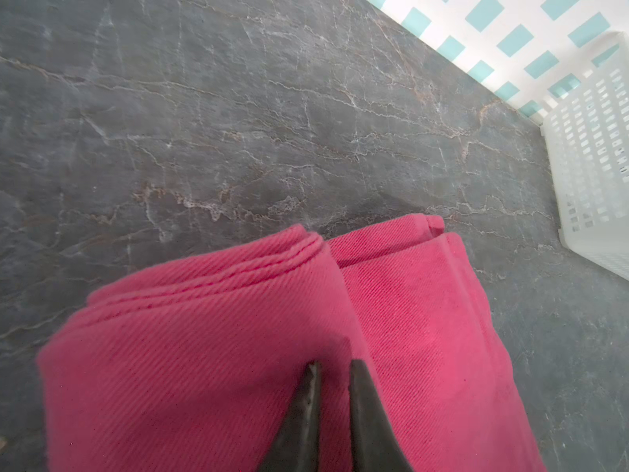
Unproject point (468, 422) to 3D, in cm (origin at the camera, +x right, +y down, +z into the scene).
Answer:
(9.7, 11.0, 16.2)

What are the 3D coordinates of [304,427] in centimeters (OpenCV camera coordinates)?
(-0.2, 4.5, 6.8)

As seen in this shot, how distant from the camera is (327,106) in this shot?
0.651 ft

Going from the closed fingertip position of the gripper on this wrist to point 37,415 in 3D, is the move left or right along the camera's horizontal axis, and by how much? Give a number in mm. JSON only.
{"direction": "left", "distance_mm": 107}

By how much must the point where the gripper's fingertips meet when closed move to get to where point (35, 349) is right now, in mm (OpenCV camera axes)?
(-112, -8, 13)

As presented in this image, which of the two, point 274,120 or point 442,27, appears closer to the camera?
point 274,120

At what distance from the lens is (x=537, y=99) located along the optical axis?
0.370 m

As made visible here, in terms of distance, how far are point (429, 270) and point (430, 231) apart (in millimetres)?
30

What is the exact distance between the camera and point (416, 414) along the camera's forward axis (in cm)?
14.5

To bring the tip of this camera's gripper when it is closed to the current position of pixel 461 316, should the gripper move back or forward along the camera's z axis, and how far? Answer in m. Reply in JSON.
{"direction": "forward", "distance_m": 0.077}

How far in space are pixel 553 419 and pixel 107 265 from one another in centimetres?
34.8

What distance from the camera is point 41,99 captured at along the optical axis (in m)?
0.128

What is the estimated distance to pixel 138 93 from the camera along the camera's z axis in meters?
0.145

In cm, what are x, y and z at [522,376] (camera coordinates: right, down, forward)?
(18.1, 11.4, 21.8)

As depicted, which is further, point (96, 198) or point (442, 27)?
point (442, 27)

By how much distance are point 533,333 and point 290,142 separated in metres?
0.275

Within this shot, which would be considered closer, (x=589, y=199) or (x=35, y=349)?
(x=35, y=349)

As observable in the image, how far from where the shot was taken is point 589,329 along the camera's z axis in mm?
285

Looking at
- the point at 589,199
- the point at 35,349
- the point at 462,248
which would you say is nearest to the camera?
the point at 35,349

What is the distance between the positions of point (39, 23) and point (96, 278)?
0.393ft

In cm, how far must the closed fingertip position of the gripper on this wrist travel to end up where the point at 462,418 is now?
12.1

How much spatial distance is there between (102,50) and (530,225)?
0.390 m

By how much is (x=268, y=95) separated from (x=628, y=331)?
20.56 inches

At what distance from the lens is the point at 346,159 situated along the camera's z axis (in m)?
0.194

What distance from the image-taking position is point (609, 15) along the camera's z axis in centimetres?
26.4

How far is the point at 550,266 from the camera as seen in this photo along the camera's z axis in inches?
11.00

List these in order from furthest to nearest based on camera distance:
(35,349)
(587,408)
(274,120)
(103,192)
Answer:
1. (587,408)
2. (274,120)
3. (103,192)
4. (35,349)
